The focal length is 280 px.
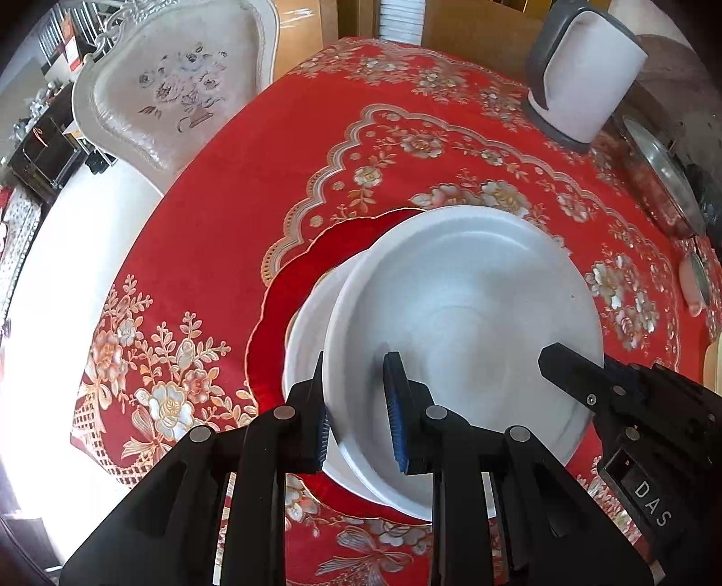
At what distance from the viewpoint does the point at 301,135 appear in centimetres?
27.7

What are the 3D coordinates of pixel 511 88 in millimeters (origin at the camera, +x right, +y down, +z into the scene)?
(282, -379, 346)

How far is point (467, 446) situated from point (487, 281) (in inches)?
3.54

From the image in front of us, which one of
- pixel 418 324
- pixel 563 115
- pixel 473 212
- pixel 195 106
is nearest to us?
pixel 473 212

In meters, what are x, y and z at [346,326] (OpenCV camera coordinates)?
(-0.004, 0.010, 0.094)

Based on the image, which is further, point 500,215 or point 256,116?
point 256,116

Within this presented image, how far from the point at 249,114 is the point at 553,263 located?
14.97 inches

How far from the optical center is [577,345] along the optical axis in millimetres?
105

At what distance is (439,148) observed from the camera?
271mm

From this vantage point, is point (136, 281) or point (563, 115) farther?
point (563, 115)

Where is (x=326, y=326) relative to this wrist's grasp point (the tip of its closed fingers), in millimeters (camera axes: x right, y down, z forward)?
(-17, -18, 16)

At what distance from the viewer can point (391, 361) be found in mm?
108

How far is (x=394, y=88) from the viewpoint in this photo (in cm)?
31.6

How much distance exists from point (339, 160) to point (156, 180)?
54.5cm

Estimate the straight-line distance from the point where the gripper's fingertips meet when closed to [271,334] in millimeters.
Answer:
60

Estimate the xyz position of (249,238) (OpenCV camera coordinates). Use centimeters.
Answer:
(-9.6, -5.1, 23.2)

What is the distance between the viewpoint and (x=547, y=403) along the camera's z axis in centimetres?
11.2

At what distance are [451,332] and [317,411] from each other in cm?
8.3

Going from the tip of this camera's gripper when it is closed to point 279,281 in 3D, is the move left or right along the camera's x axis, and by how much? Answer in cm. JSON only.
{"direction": "left", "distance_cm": 4.8}

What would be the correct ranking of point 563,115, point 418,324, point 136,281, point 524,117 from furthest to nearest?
1. point 524,117
2. point 563,115
3. point 136,281
4. point 418,324

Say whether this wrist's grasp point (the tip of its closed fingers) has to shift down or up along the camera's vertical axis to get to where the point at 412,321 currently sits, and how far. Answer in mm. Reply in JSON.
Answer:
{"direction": "up", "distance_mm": 22}

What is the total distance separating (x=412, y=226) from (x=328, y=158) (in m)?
0.203

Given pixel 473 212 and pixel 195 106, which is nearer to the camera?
pixel 473 212

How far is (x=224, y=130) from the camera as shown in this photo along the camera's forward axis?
28.9 centimetres

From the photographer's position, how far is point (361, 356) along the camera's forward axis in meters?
0.103

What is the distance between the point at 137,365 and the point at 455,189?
348 millimetres

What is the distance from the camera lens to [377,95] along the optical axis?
12.10 inches
